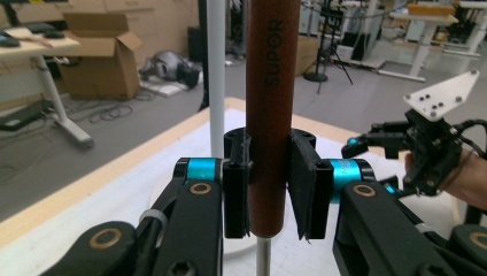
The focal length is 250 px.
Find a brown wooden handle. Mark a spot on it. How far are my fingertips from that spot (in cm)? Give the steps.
Where the fingertips would meet: pixel (266, 151), depth: about 11.2 cm
Brown wooden handle: pixel (272, 14), depth: about 7.7 cm
Ahead = object depth - fingertip depth = 7.7 - 11.2 = -3.5 cm
Right of the fingertips: about -0.1 cm
Down from the fingertips: about -4.5 cm
Straight-line distance = sqrt(ahead^2 + right^2 + down^2) = sqrt((-3.5)^2 + (-0.1)^2 + (-4.5)^2) = 5.7 cm
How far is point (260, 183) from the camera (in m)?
0.100
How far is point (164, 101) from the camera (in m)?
2.180
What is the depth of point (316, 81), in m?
2.836
